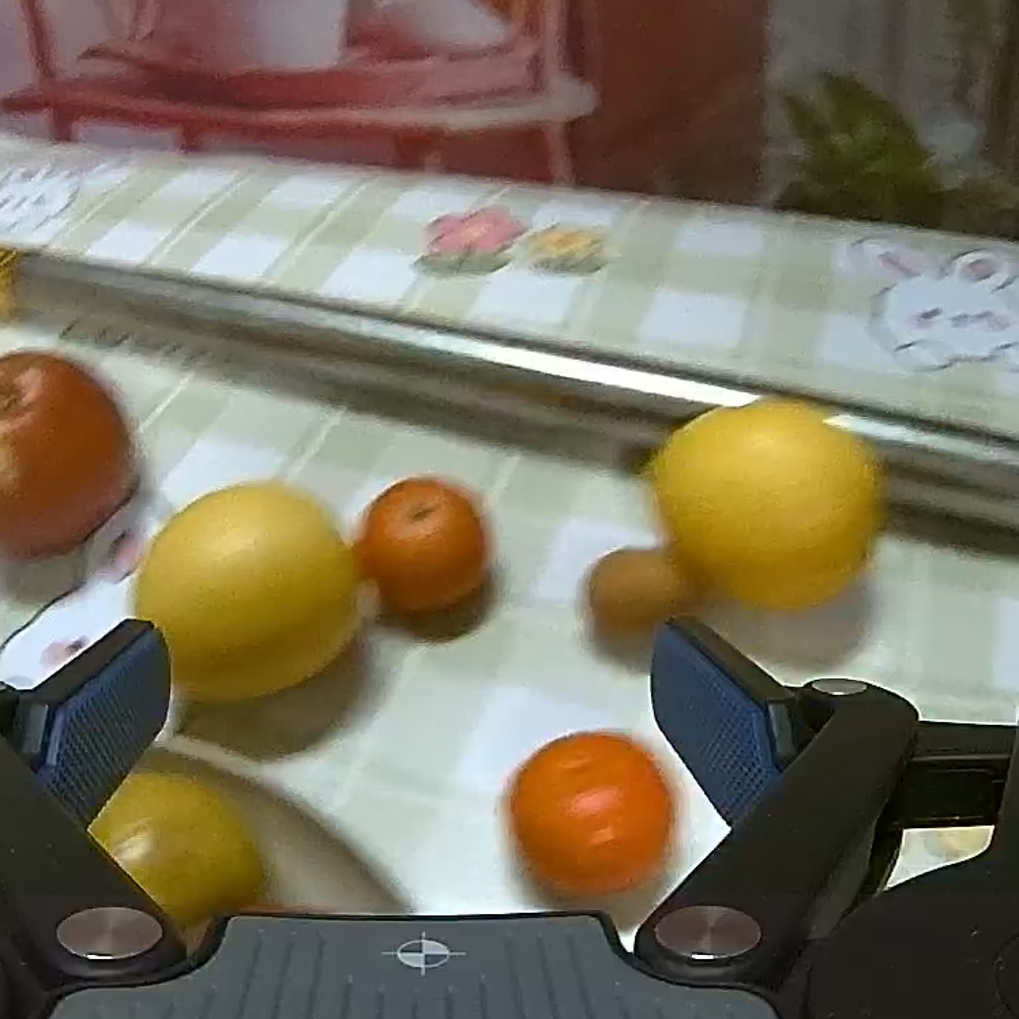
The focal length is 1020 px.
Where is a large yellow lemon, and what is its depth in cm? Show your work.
Position in the image: (764, 492)
Endpoints: (749, 405), (792, 608)
Apparent size = sqrt((792 - 749)^2 + (608 - 405)^2) = 208 px
Physical size: about 5.2 cm
Distance = focal length * physical size / apparent size = 1020 * 5.2 / 208 = 25.5 cm
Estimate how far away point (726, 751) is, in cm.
10.7
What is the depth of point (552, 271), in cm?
40.1
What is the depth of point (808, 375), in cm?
33.2
